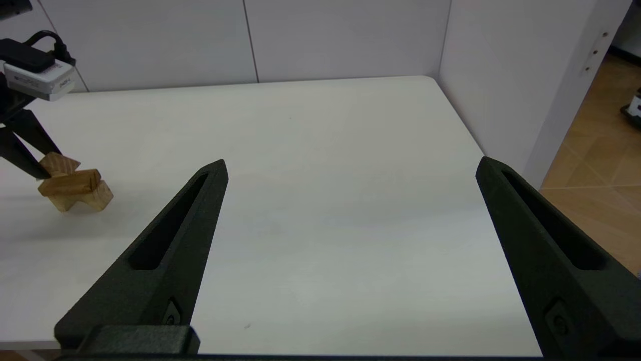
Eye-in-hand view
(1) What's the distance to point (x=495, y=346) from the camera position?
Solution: approximately 25.8 cm
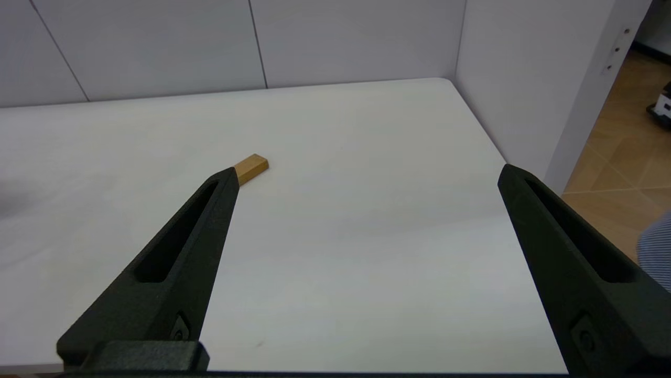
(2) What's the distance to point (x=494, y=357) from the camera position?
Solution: approximately 26.1 cm
